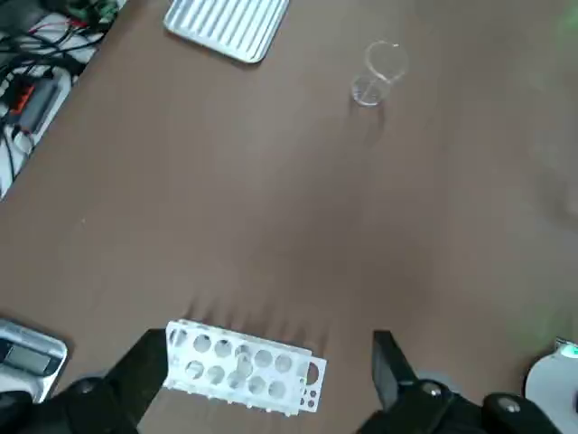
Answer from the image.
The test tube rack near (241, 365) is located 35 cm from the end effector's fingertips.
